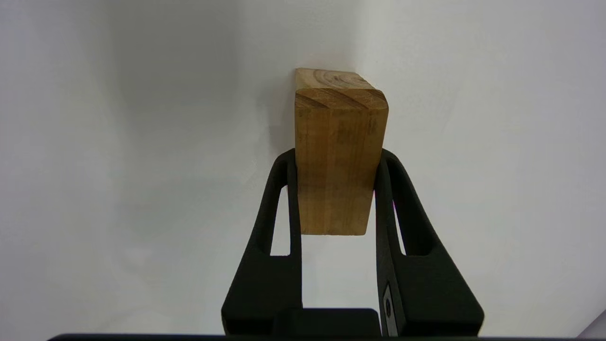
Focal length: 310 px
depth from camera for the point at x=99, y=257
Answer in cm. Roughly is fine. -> Its depth is about 22 cm.
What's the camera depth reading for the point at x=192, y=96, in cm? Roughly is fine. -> 18 cm.
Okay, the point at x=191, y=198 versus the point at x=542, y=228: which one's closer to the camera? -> The point at x=191, y=198 is nearer the lens.
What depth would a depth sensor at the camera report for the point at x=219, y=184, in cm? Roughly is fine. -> Maybe 22 cm.
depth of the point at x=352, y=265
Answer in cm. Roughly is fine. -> It's 28 cm away.
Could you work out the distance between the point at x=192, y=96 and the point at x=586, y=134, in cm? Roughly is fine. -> Straight line: 32 cm.
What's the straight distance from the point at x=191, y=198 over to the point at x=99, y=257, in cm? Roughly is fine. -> They're about 8 cm apart.
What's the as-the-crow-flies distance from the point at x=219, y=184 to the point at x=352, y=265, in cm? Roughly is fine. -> I get 14 cm.
